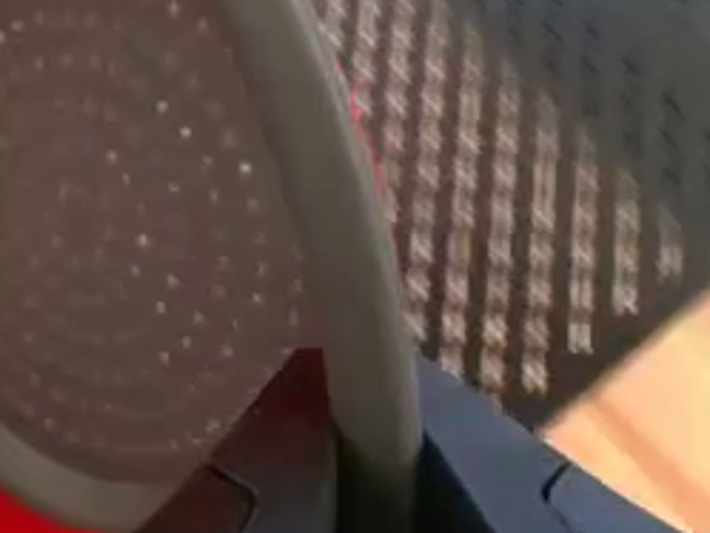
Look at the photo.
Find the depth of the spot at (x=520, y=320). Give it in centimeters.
Depth: 25.6 cm.

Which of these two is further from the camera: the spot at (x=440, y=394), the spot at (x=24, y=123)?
The spot at (x=24, y=123) is deeper.

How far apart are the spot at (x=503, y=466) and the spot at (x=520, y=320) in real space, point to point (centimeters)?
Roughly 18.3 cm in a straight line.

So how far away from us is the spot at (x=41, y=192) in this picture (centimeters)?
Approximately 15.8 cm.

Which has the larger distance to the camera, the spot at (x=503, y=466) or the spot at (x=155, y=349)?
The spot at (x=155, y=349) is farther.

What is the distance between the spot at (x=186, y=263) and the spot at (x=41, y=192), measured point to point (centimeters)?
I'd say 3.2 cm.

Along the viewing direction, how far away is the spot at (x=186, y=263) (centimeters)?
Depth: 14.9 cm.

